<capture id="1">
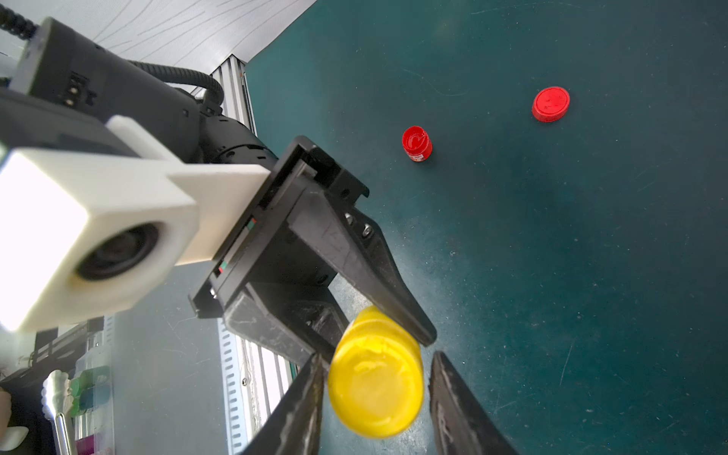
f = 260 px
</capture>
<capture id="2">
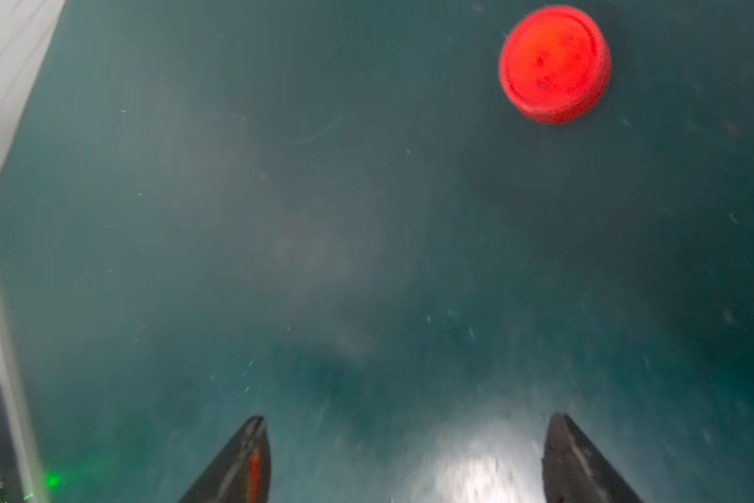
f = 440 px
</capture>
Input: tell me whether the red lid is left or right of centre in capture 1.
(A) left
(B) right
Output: B
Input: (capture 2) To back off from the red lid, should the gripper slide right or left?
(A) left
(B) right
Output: A
